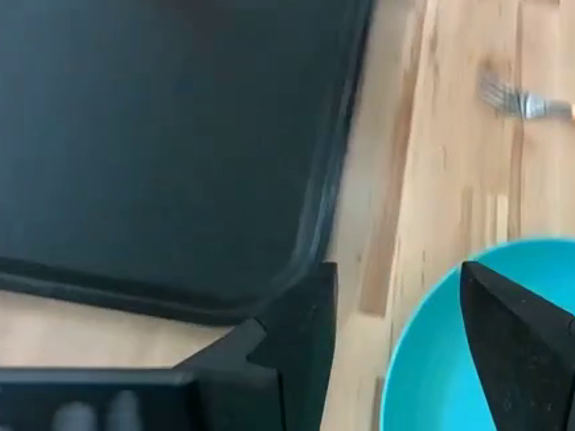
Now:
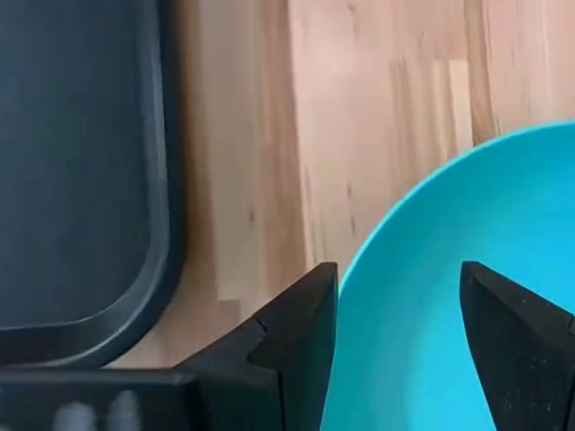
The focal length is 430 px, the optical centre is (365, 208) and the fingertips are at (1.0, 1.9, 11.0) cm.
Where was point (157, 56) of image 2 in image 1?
[336, 149]
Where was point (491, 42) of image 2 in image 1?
[524, 191]
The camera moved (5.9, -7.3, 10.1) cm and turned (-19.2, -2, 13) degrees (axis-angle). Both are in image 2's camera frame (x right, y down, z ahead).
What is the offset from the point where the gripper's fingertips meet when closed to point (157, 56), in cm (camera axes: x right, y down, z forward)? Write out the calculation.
Same point in image 1: (336, 149)
Lens distortion: small
Corrected for the turn = (336, 149) rotated by (19.2, 2, -13) degrees = (317, -2)
Shift in x = 317 - 157 = 160 px
Pixels from centre = 317 - 365 = -48 px
Depth = (focal length * move right - pixels from centre * move ahead) / shift = (430 * 5.9 - (-48) * 10.1) / 160 = (2537 - (-484.8)) / 160 = 3021.8 / 160 = 18.9 cm
Right of the camera = (x - centre x) * depth / focal length = (157 - 365) * 18.9 / 430 = -9.1 cm
Down from the camera = (y - centre y) * depth / focal length = (56 - 208) * 18.9 / 430 = -6.7 cm
Offset = (right, down, depth) - fingertips = (-9.1, -6.7, 18.9) - (1.0, 1.9, 11.0) = (-10.1, -8.6, 7.9) cm
Would the fingertips close on that exact spot? no
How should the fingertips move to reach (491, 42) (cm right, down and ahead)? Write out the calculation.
Same point in image 1: (524, 191)
Lens distortion: small
Corrected for the turn = (524, 191) rotated by (19.2, 2, -13) degrees = (530, -4)
Shift in y = -4 - 42 = -46 px
Pixels from centre = -4 - 208 = -212 px
Depth = (focal length * move down - pixels from centre * move ahead) / shift = (430 * (-7.3) - (-212) * 10.1) / (-46) = (-3139 - (-2141.2)) / (-46) = -997.8 / (-46) = 21.7 cm
Right of the camera = (x - centre x) * depth / focal length = (491 - 365) * 21.7 / 430 = 6.4 cm
Down from the camera = (y - centre y) * depth / focal length = (42 - 208) * 21.7 / 430 = -8.4 cm
Offset = (right, down, depth) - fingertips = (6.4, -8.4, 21.7) - (1.0, 1.9, 11.0) = (5.4, -10.3, 10.7) cm
Would the fingertips close on that exact spot? no
